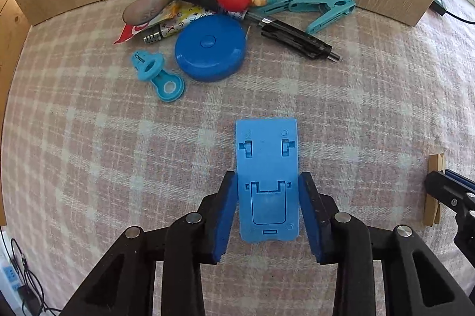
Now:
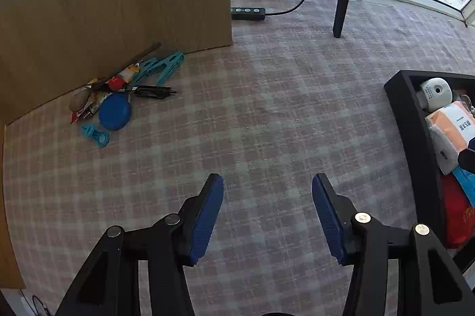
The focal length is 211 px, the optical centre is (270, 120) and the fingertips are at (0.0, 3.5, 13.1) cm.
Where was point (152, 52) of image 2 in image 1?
out of view
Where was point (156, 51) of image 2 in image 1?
out of view
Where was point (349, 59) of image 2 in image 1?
out of view
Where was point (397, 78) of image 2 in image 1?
out of view
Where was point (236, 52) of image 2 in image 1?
[417, 41]
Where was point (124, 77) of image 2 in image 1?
out of view
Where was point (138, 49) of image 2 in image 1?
out of view
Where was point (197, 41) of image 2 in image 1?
out of view
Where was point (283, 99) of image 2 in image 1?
[455, 132]
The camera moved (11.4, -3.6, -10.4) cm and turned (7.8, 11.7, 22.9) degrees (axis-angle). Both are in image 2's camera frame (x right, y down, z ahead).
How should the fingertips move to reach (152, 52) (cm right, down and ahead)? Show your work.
In image 1: out of view, so can't triangulate
Depth ≈ 24.2 cm
Right of the camera ≈ -16.0 cm
Down from the camera ≈ -9.3 cm
From the fingertips = (right, down, depth) - fingertips = (-16.0, -9.3, 24.2) - (0.0, 3.5, 13.1) = (-16.0, -12.8, 11.1) cm
Between the fingers? no
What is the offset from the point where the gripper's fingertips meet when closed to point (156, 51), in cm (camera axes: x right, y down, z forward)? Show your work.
In image 1: out of view, so can't triangulate
Depth ≈ 24.5 cm
Right of the camera ≈ -15.5 cm
Down from the camera ≈ -9.4 cm
From the fingertips = (right, down, depth) - fingertips = (-15.5, -9.4, 24.5) - (0.0, 3.5, 13.1) = (-15.5, -12.9, 11.4) cm
Between the fingers? no
